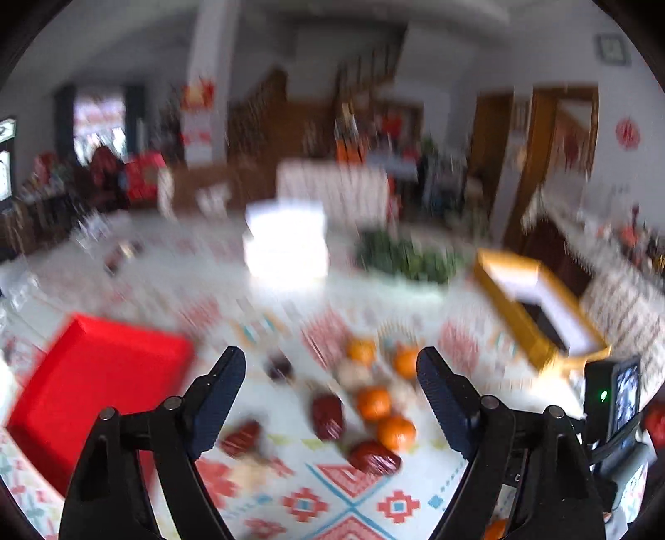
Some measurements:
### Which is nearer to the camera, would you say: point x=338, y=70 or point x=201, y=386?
point x=201, y=386

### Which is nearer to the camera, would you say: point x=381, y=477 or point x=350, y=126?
point x=381, y=477

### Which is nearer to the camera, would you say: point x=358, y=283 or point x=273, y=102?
point x=358, y=283

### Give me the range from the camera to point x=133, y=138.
about 4.09m

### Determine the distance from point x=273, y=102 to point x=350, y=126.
about 2.25m

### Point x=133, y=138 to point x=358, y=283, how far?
about 7.01m

